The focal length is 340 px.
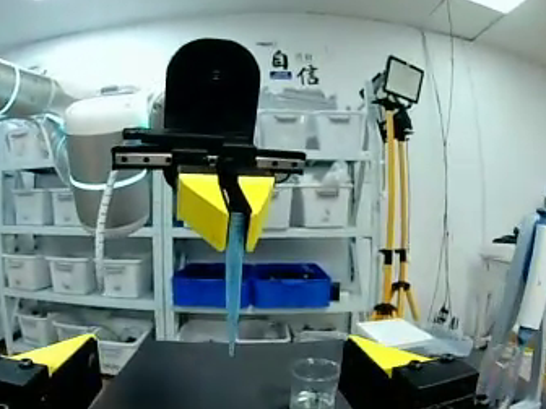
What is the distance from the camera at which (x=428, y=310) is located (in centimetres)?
240.1

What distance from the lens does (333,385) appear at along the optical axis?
374 millimetres

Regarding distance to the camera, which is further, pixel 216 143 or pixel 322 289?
pixel 322 289

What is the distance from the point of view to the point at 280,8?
2407 mm

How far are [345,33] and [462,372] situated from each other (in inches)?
112.02

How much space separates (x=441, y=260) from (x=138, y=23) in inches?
119.88

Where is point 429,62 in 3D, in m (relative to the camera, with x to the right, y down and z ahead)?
(1.360, -1.195, 2.515)

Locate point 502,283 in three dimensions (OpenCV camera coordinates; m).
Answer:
(1.984, 0.623, 2.380)

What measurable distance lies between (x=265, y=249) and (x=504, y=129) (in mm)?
2426

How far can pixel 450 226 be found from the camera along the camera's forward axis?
2457 mm

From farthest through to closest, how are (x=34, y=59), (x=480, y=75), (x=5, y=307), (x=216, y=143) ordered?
(x=480, y=75) → (x=34, y=59) → (x=5, y=307) → (x=216, y=143)

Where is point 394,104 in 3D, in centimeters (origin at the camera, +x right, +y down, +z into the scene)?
(66.2, -53.5, 171.5)

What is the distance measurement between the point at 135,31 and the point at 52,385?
9.564 ft

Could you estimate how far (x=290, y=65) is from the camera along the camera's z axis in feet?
7.958

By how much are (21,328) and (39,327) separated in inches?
7.98

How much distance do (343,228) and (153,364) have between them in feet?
4.659

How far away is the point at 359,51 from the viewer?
2.472 m

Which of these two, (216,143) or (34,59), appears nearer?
(216,143)

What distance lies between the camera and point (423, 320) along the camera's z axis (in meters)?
2.396

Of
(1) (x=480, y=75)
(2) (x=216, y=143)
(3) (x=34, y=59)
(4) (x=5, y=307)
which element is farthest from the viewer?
(1) (x=480, y=75)

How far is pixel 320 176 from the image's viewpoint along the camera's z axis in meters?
1.812

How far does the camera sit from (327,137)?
1889mm

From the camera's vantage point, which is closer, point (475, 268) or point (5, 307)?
point (5, 307)
